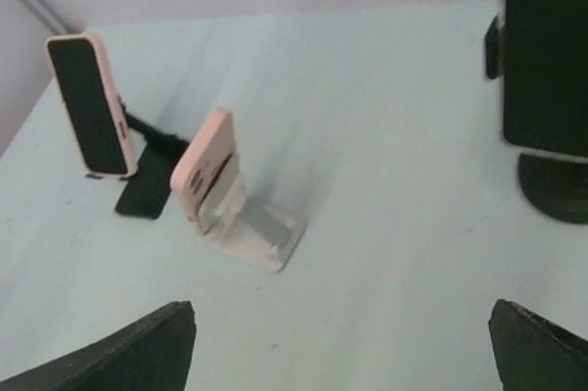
Question: If you guide a person sharing the camera's view toward the round-based black stand at column 572, row 192 by clock directions, with 12 straight ahead, is it closer to 9 o'clock or 3 o'clock?
Answer: 3 o'clock

Question: Would pushing the pink-cased phone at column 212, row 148 toward the gripper mean moving it rightward in the camera's view?
Answer: yes

